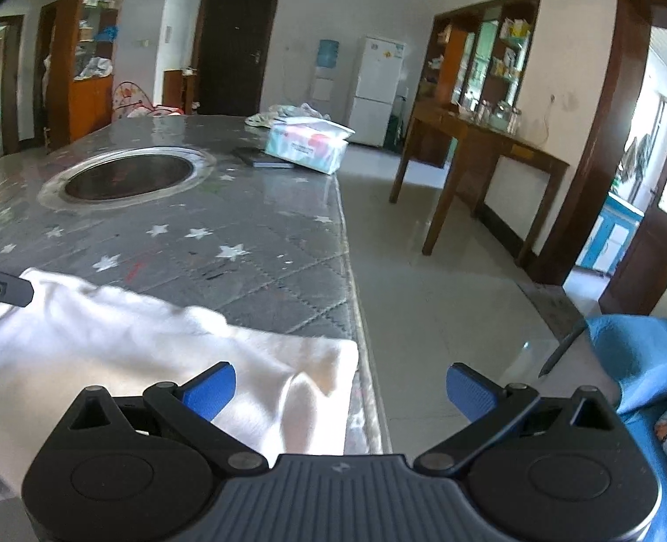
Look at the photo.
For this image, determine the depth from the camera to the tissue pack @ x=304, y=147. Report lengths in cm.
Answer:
51.1 cm
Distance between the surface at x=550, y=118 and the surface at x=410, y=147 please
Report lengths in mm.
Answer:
1055 mm
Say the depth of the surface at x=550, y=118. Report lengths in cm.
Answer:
162.6 cm
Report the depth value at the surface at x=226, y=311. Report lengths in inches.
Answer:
9.2 in
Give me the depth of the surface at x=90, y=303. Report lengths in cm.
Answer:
17.1 cm
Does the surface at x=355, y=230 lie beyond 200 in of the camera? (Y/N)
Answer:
N
